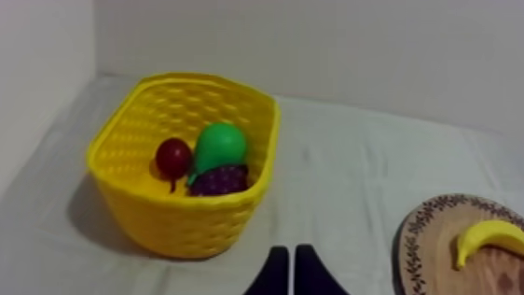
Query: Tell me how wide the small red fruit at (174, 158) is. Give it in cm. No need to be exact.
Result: 5 centimeters.
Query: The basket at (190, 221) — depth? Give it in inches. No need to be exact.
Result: 12 inches.
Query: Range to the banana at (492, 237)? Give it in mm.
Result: 419 millimeters.
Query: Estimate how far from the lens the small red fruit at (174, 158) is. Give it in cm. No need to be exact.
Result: 42 centimeters.
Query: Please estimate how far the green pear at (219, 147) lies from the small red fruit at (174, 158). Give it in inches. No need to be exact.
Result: 2 inches.
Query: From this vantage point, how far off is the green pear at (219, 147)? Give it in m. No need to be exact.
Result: 0.43 meters.
